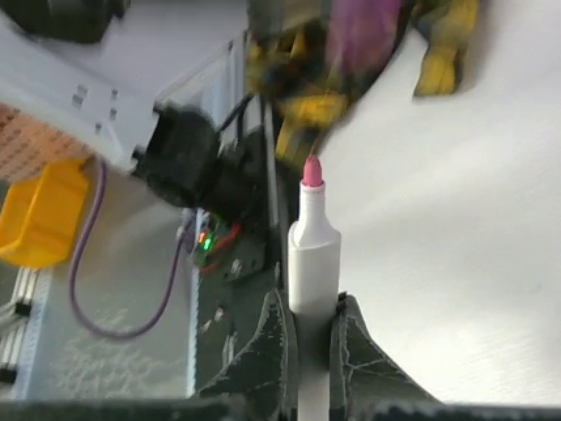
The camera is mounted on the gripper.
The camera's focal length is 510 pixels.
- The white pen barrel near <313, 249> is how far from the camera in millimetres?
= 117
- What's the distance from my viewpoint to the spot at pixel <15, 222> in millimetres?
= 874
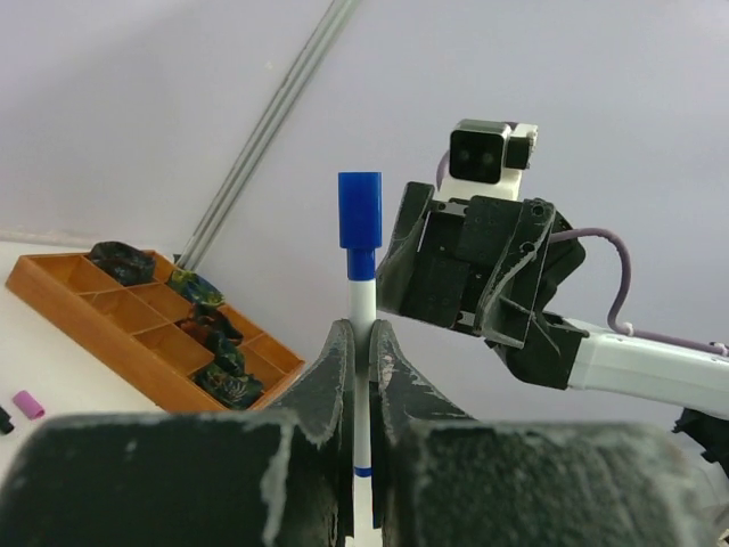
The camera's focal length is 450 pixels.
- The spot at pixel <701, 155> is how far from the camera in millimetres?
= 721
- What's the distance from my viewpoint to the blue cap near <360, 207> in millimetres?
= 132
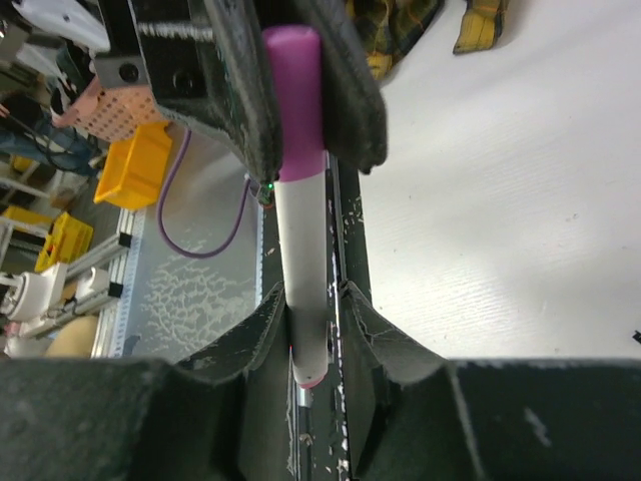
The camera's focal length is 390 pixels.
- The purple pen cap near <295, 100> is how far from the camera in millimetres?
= 74
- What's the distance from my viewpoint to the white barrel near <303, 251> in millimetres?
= 101
